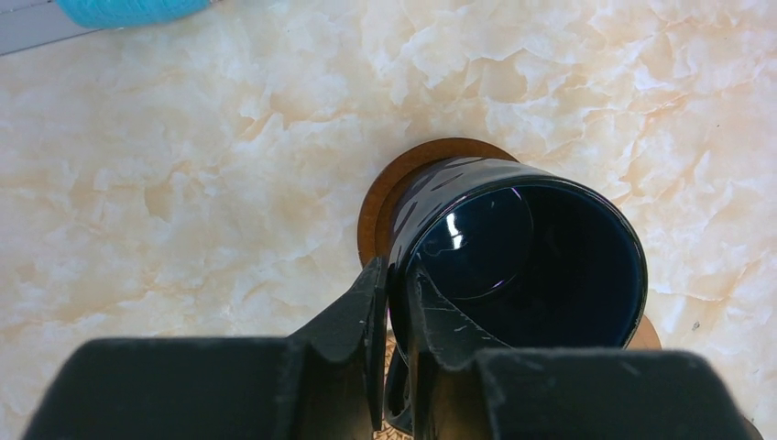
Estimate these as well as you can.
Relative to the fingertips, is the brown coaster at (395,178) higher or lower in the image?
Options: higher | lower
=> higher
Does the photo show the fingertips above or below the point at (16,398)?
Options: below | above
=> above
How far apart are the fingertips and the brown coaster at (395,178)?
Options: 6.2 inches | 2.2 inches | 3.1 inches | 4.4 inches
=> 3.1 inches
